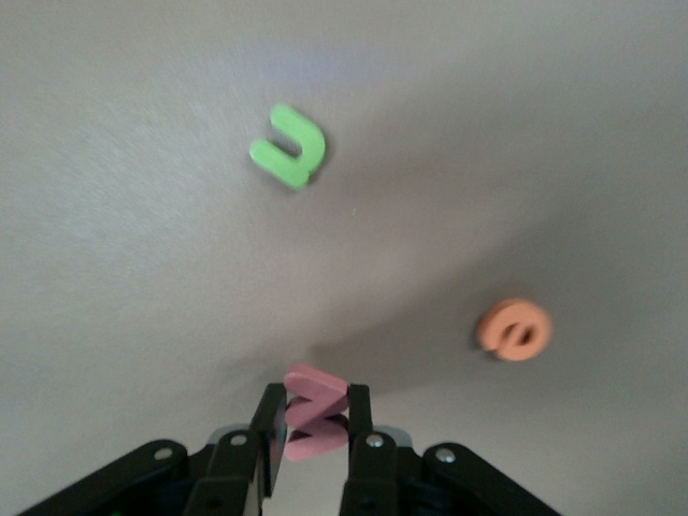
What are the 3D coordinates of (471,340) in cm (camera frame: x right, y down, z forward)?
(5.4, 3.5, 18.0)

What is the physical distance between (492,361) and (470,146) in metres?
0.09

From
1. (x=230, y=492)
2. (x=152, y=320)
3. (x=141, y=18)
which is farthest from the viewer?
(x=152, y=320)

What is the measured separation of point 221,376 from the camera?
0.18 metres

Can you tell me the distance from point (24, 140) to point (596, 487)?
29.3cm

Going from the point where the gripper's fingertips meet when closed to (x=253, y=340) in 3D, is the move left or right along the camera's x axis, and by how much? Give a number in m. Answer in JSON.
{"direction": "left", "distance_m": 0.030}

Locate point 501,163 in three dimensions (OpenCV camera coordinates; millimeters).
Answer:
(61, -38, 163)

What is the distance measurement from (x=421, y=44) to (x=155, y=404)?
188mm

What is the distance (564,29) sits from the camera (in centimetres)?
15.2

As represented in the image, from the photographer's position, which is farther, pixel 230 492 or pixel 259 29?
pixel 259 29

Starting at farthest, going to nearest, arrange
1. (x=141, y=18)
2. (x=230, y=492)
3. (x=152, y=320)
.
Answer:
(x=152, y=320)
(x=141, y=18)
(x=230, y=492)

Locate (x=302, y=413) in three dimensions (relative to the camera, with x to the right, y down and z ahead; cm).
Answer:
(-1.6, 5.7, 15.3)

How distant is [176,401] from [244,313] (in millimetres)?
54

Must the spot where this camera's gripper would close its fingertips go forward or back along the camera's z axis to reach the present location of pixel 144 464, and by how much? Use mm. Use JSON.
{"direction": "back", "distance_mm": 59}

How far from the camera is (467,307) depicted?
0.580ft

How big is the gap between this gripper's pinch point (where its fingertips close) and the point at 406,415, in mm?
47

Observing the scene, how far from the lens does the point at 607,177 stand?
0.540 ft

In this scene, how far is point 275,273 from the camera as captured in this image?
6.81 inches

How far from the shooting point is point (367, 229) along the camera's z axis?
0.554ft

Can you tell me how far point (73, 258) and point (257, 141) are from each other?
0.305 ft

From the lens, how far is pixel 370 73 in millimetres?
156

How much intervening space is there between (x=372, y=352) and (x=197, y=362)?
3.03 inches

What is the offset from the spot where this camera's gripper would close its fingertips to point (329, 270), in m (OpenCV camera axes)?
(0.004, -0.055, 0.009)

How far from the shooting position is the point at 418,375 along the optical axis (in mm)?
184

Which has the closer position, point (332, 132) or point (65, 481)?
point (332, 132)

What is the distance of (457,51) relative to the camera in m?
0.15

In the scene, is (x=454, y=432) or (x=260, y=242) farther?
(x=454, y=432)
